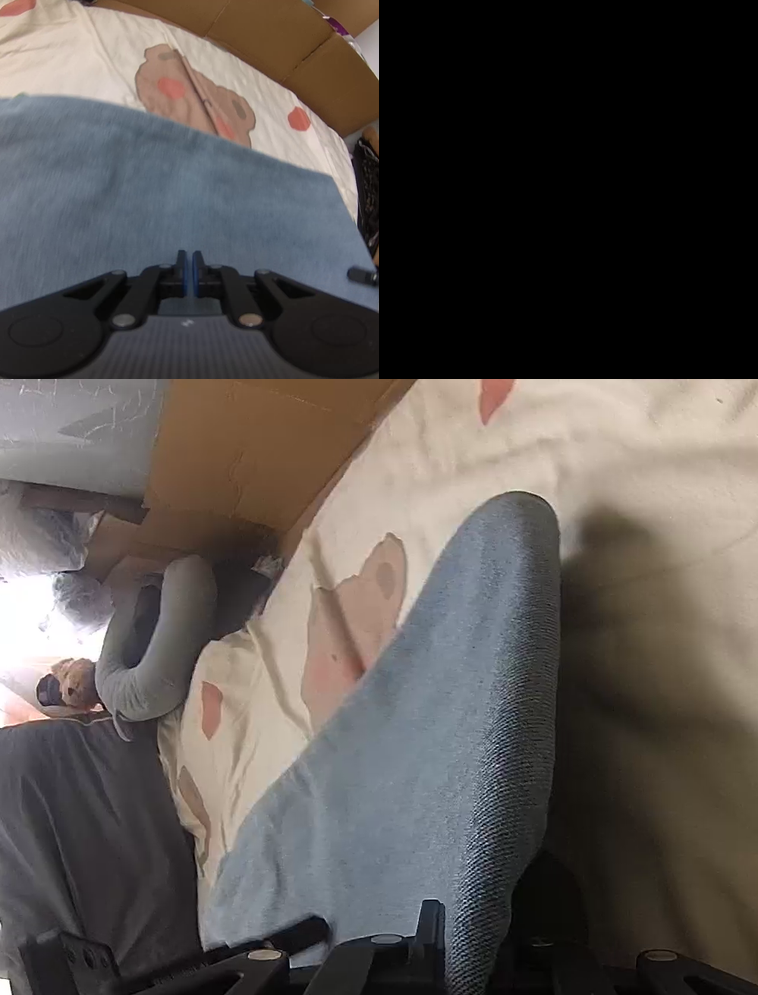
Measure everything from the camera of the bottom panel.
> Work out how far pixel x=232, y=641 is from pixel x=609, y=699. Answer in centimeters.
Best guess: 62.1 centimeters.
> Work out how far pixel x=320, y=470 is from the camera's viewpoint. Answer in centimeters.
Maybe 65.7 centimeters.
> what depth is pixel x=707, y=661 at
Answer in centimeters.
Roughly 14.7 centimeters.
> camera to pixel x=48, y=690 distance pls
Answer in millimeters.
Around 947 millimeters.
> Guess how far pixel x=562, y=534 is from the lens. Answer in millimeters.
About 225 millimeters from the camera.
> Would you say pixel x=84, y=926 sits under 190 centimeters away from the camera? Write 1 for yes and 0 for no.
1
